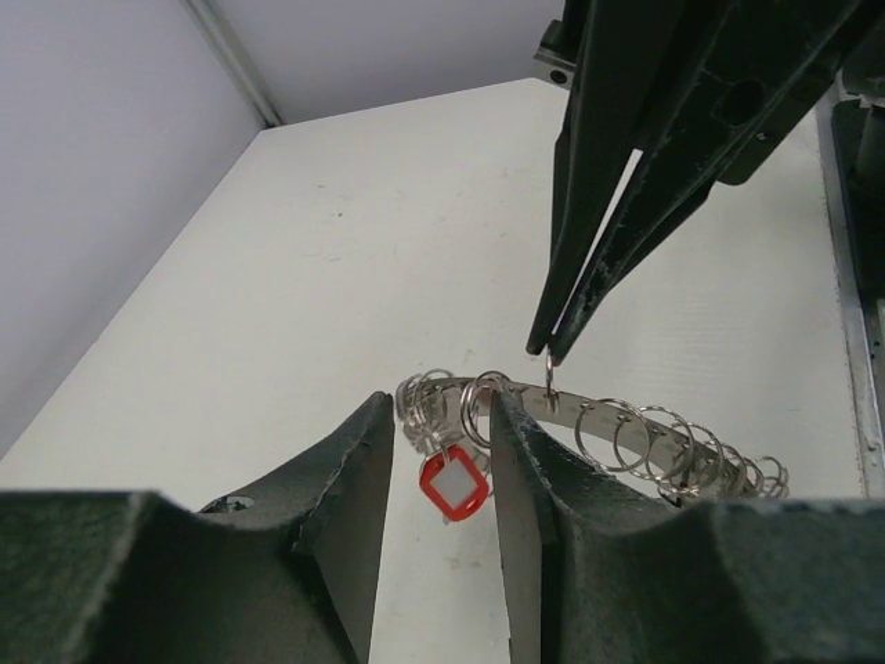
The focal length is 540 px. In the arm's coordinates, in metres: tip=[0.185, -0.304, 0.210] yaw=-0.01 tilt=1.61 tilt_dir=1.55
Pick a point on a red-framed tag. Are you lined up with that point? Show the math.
Red-framed tag: at (455, 484)
Where the gripper would land, going straight down: (570, 602)
Gap right in the image ≈ -0.017 m
Gap up in the image ≈ 0.006 m
Image right, in the arm's axes = (cos(yaw), sin(yaw)) = (cos(-0.01), sin(-0.01)) = (1.000, -0.010)
Image up, in the arm's axes = (-sin(yaw), cos(yaw)) = (0.010, 1.000)
Move = gap right * image right + gap up * image up = -0.017 * (1.000, -0.010) + 0.006 * (0.010, 1.000) = (-0.017, 0.006) m
New position = tip + move = (0.185, -0.304) + (-0.017, 0.006) = (0.168, -0.298) m
Length of the move = sqrt((-0.017)^2 + 0.006^2) = 0.018 m
Lined up (within 0.02 m)? 0.018 < 0.02, so yes
